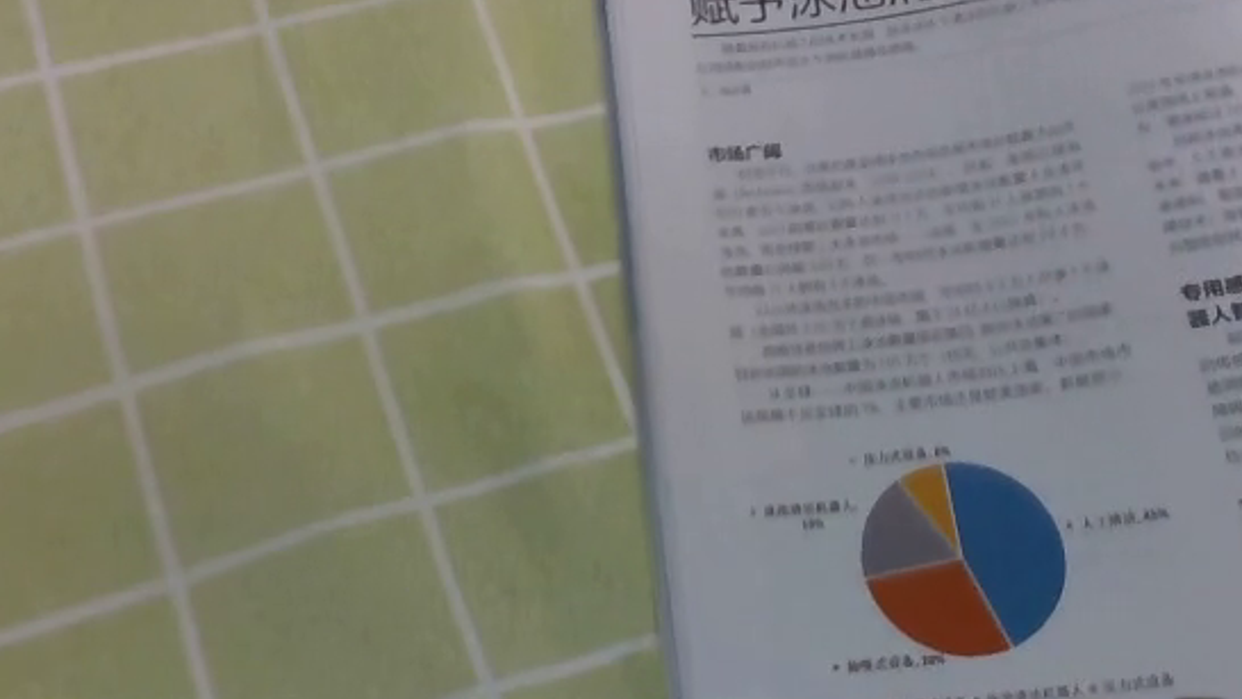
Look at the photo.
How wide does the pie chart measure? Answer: Roughly 4.6 centimetres.
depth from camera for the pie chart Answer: Roughly 30.5 centimetres.
